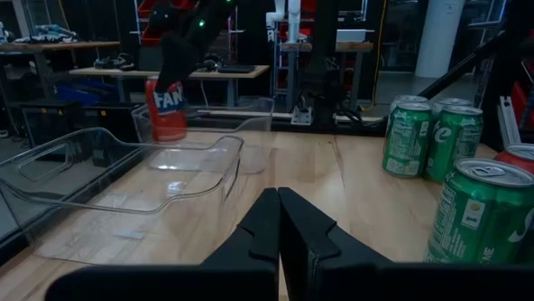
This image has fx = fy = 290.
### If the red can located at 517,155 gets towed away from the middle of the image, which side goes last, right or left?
Left

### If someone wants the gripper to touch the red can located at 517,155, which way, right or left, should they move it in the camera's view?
Right

